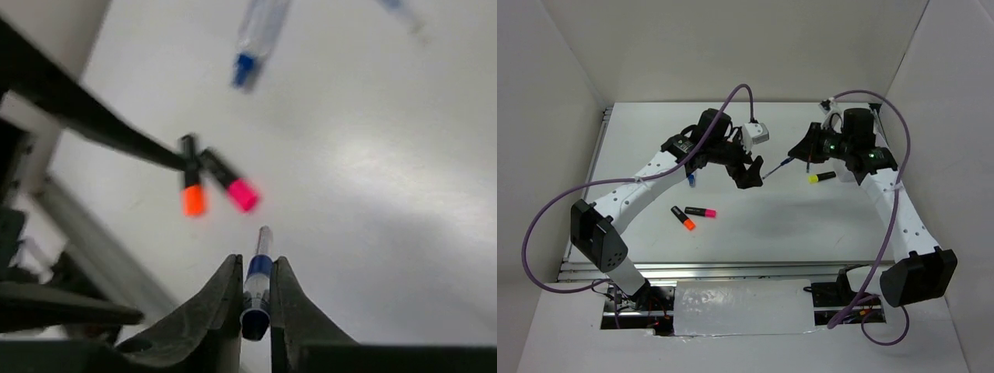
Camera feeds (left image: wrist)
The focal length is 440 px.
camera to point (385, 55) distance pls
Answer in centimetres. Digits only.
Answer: 42.3
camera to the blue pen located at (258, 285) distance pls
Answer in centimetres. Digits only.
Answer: 14.6
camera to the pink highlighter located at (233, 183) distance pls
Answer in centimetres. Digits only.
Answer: 50.9
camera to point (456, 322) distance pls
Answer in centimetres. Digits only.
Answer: 34.5
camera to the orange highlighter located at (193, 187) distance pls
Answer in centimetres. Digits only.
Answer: 54.9
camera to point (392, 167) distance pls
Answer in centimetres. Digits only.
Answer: 40.1
